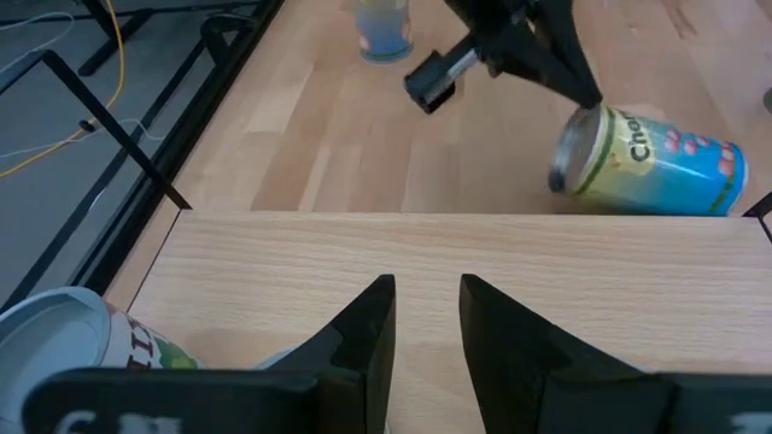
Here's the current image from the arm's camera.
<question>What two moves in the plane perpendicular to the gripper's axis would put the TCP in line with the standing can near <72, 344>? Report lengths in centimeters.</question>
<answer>14.5 to the left; 5.0 down</answer>
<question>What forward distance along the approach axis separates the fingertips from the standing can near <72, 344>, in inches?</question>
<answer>1.6</answer>
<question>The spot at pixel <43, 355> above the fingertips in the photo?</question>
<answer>no</answer>
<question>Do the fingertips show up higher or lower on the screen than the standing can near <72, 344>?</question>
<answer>higher</answer>
